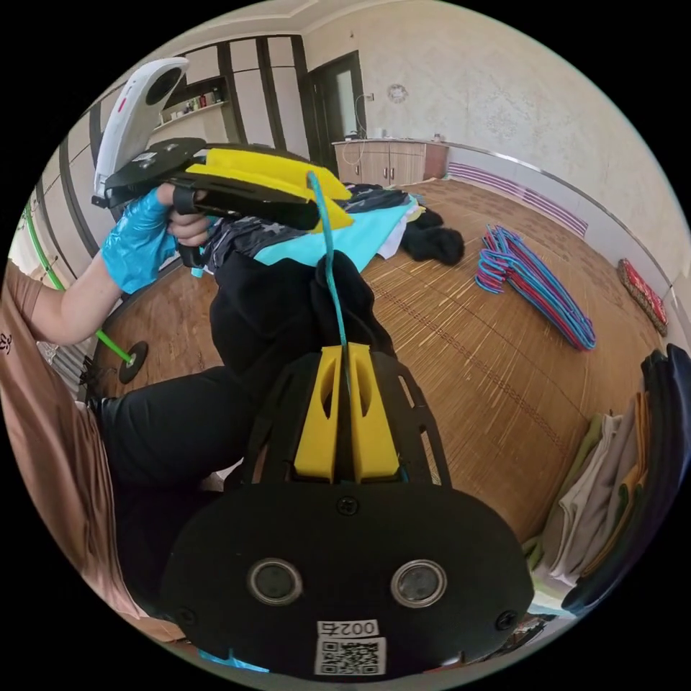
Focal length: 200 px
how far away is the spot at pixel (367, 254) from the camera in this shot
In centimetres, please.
about 49.0 centimetres
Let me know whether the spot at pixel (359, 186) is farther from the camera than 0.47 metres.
yes
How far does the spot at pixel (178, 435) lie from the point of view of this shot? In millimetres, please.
about 243 millimetres
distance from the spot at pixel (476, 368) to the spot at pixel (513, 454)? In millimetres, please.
about 165 millimetres
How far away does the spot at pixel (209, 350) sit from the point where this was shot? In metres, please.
about 1.274 metres
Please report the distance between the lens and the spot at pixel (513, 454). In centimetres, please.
about 22.8 centimetres
